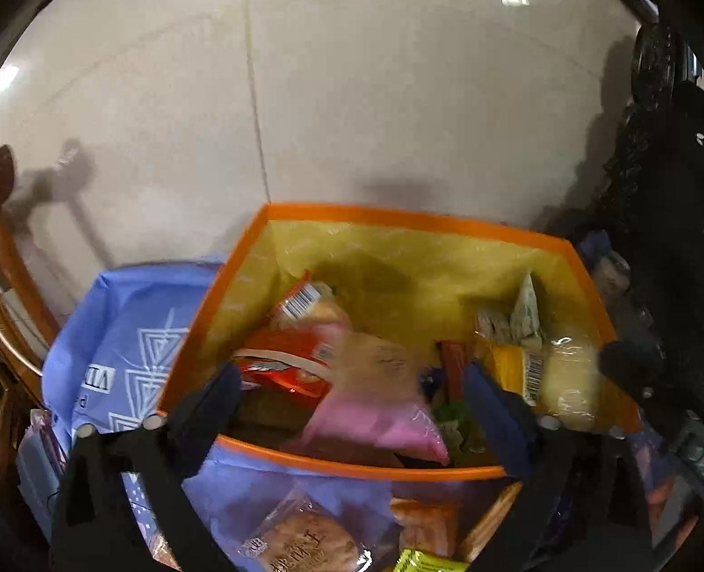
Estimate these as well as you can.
the spot at column 415, row 506/the spot at column 113, row 317 closer to camera: The spot at column 415, row 506
3D distance between the spot at column 415, row 506 and the spot at column 149, row 300: 40 centimeters
camera depth of the spot at column 120, row 212: 27 centimeters
measured depth of the spot at column 439, row 229: 26 centimeters
